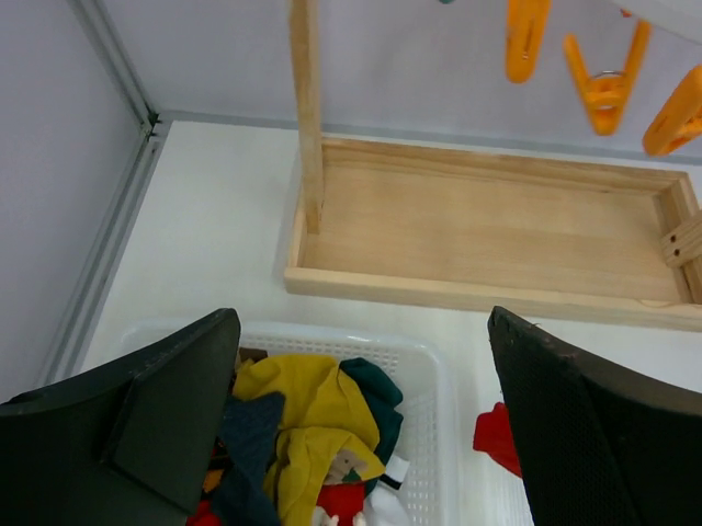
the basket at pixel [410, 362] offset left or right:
Right: 5.5 centimeters
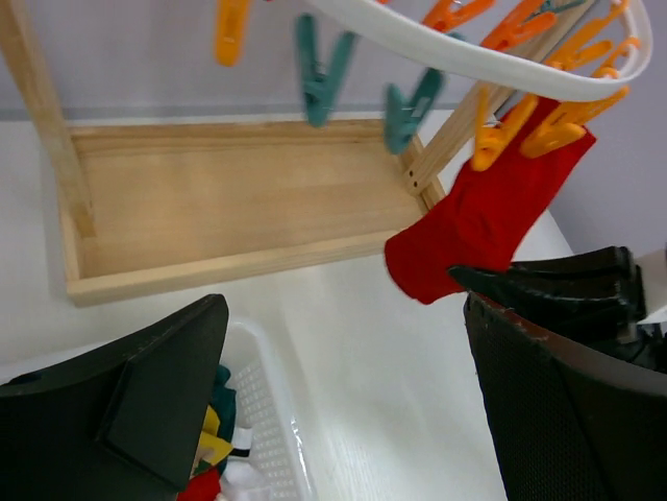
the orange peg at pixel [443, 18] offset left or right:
Right: 7.5 centimeters
